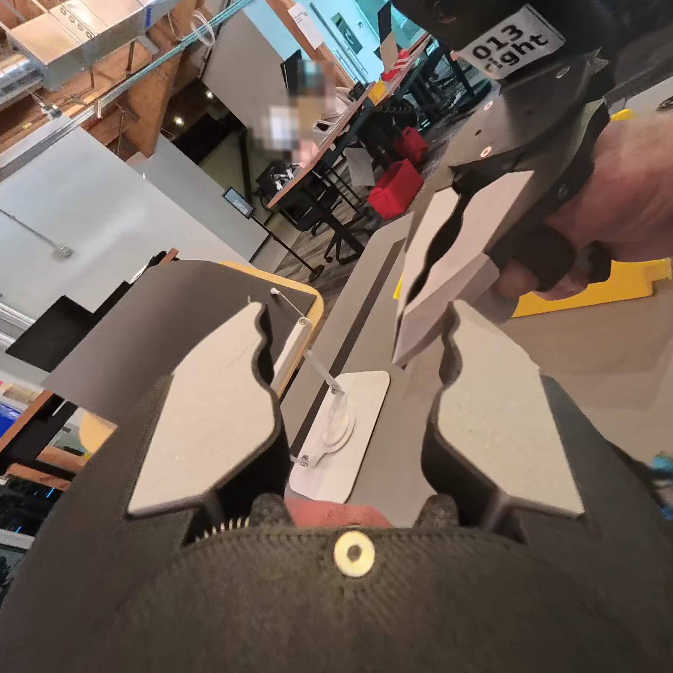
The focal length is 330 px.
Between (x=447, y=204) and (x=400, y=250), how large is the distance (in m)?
0.663

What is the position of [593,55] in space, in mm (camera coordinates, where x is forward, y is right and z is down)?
(128, 110, -120)

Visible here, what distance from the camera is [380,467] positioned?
0.452m

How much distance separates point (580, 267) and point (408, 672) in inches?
8.18

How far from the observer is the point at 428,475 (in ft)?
0.249

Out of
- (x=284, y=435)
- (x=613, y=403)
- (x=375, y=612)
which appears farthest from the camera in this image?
(x=613, y=403)

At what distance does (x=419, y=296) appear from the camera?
14.9 cm

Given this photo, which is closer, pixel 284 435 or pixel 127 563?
pixel 127 563

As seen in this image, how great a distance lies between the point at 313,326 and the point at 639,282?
0.395 metres

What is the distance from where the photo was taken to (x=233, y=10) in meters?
4.883

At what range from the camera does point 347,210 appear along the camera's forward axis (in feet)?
14.242

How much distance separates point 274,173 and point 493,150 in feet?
9.536

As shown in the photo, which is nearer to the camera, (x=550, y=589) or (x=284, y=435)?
(x=550, y=589)

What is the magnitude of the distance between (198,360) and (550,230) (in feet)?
0.494

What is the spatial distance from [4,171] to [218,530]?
5110mm

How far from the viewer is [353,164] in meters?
3.572

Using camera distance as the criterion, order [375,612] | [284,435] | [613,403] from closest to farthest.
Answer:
[375,612], [284,435], [613,403]

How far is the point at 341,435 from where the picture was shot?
0.539 metres

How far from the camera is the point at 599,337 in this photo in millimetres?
327

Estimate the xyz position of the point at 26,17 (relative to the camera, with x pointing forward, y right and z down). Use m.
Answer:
(2.951, -2.684, -2.787)

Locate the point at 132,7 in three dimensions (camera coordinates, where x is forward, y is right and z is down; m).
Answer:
(2.939, -1.796, -2.931)

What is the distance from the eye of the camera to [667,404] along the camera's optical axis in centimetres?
25.7
